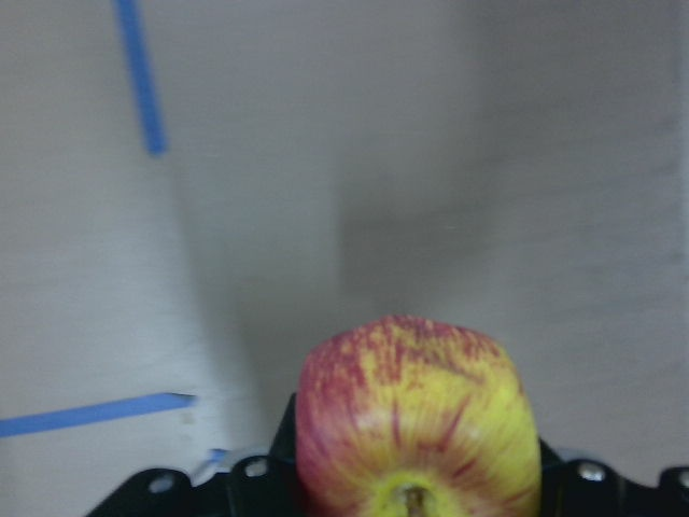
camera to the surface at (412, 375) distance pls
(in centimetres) 11.1 centimetres
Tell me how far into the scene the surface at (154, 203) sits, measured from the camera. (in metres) 0.244 metres
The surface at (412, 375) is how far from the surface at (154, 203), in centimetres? 18.0 centimetres
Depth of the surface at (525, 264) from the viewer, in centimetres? 25.1 centimetres
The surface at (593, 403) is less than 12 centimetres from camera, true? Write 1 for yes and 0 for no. 0
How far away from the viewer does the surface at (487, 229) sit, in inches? 9.8 inches
